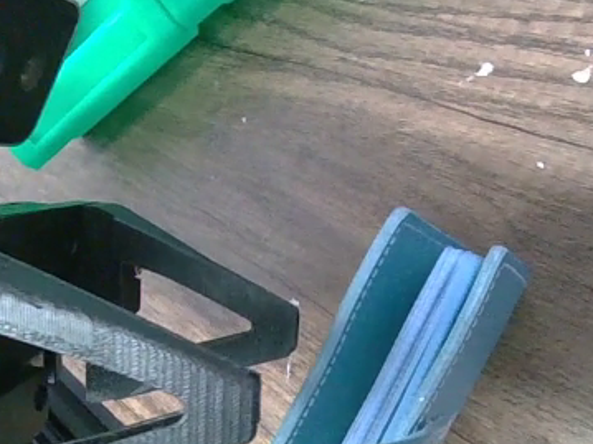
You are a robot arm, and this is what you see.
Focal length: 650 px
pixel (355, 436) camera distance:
6.3 in
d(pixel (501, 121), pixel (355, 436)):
4.8 in
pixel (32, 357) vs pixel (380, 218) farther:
pixel (380, 218)
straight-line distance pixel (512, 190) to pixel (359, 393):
3.5 in
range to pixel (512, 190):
8.5 in
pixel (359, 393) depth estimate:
6.6 in
